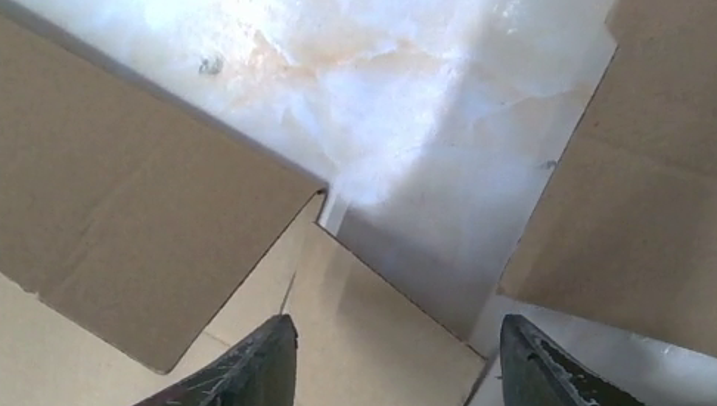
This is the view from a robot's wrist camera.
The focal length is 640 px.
The picture puts the spot at pixel (480, 55) at a depth of 13.9 cm.
The picture puts the spot at pixel (669, 386) at a depth of 14.6 cm.
The spot at pixel (394, 53) appears at a camera distance of 14.6 cm.
The actual distance between the spot at pixel (14, 96) and the spot at pixel (680, 377) is close to 18.1 cm.
Out of the spot at pixel (14, 96) and the spot at pixel (660, 279), the one further from the camera is the spot at pixel (14, 96).
Depth comparison of the spot at pixel (680, 377) and the spot at pixel (81, 80): the farther is the spot at pixel (81, 80).
